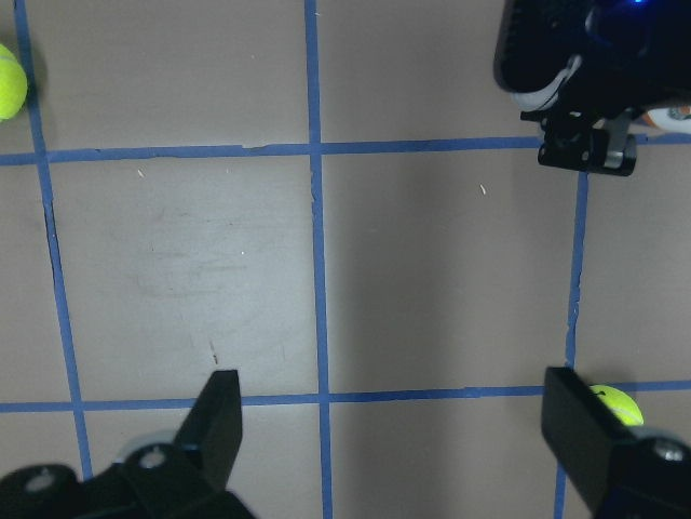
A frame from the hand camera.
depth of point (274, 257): 46.0 centimeters
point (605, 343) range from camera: 48.6 centimeters
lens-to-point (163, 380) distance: 48.1 centimeters
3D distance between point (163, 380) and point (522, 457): 36.2 centimeters
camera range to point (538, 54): 20.0 centimeters
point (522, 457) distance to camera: 50.9 centimeters
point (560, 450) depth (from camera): 13.1 centimeters
